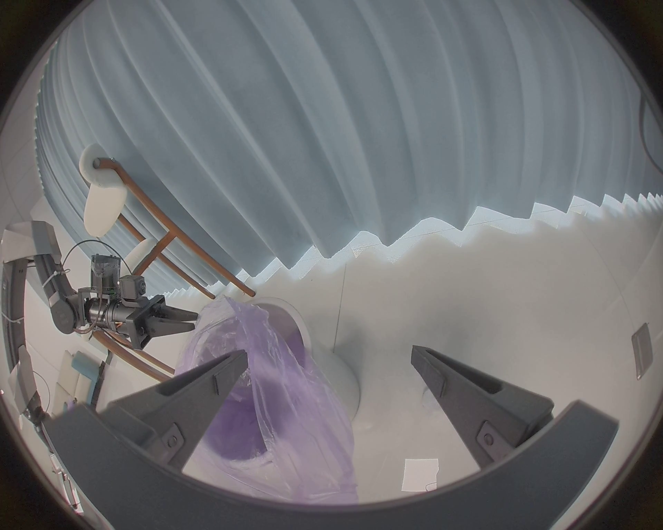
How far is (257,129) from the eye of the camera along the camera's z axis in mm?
312

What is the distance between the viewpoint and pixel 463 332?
29.1cm

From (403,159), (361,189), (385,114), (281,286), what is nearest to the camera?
(385,114)

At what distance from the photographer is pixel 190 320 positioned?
0.725ft

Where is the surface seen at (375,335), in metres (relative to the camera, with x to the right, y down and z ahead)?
(0.101, 0.159, 0.380)

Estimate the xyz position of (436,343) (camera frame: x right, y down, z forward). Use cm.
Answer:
(21.2, 15.7, 30.6)

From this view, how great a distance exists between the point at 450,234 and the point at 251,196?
587mm

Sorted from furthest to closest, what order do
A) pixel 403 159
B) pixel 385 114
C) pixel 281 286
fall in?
pixel 281 286
pixel 403 159
pixel 385 114

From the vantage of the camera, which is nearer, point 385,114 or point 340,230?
point 385,114

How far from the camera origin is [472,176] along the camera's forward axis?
0.320 meters

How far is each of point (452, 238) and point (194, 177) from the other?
82.4 cm

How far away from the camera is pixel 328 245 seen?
54.8cm

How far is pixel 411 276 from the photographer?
1.428 feet

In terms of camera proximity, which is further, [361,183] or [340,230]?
[340,230]

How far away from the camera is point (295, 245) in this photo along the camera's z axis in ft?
2.027

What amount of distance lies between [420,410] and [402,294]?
0.256 meters

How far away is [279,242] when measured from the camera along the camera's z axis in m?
0.586

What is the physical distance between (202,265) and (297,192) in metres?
0.658

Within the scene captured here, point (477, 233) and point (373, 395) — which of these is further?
point (477, 233)

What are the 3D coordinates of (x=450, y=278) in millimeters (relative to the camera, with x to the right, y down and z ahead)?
(286, 33, 376)

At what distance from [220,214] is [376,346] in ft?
2.112

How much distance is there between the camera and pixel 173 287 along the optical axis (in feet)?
3.453

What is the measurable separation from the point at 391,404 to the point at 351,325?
0.660 ft
